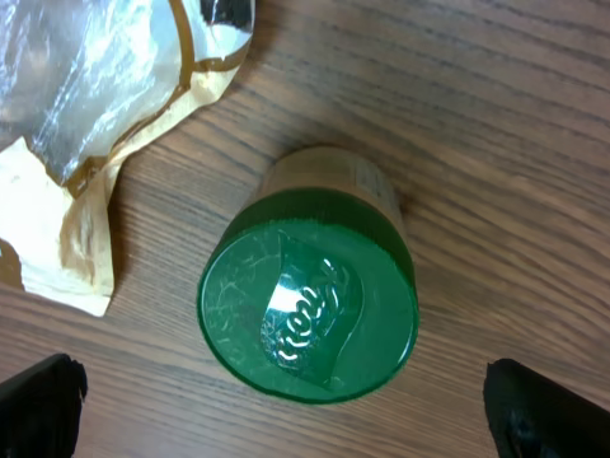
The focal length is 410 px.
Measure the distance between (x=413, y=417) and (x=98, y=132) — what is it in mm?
221

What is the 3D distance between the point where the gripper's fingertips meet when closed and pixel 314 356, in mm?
29

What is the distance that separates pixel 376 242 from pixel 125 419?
250 mm

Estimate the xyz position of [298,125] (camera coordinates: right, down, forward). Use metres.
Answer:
(-0.003, -0.045, 0.181)

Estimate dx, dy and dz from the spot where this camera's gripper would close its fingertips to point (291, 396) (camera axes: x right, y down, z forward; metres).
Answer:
(-0.001, 0.018, 0.034)

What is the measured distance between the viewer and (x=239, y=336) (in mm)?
123

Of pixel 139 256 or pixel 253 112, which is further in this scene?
pixel 139 256

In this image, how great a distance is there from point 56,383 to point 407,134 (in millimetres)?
152

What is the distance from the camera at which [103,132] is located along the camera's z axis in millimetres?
151

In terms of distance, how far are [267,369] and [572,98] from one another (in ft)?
0.508

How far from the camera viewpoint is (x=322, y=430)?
0.831 feet

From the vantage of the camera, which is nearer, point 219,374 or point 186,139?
point 186,139

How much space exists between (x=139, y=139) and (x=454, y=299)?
163 mm

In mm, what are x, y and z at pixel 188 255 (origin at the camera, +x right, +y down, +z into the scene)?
(-61, 14, 215)

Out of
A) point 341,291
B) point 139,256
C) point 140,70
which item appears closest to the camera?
point 341,291

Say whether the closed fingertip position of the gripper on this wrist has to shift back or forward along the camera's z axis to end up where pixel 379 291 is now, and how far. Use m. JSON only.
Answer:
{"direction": "forward", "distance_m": 0.018}

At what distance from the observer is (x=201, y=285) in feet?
0.389

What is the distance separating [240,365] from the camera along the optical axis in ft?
0.418

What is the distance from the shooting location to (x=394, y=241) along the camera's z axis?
0.386 feet

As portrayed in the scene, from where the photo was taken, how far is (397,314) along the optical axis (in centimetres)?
11.5

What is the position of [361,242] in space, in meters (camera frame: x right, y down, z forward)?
(0.015, 0.003, 0.108)

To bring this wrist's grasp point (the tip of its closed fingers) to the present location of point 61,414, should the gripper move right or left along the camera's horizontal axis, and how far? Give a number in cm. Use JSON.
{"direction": "left", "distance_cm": 4.6}

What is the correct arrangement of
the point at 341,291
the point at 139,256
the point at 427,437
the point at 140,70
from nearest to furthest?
the point at 341,291, the point at 140,70, the point at 139,256, the point at 427,437

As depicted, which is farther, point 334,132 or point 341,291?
point 334,132

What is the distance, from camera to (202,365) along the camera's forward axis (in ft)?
0.804

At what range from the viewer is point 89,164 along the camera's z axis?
157mm
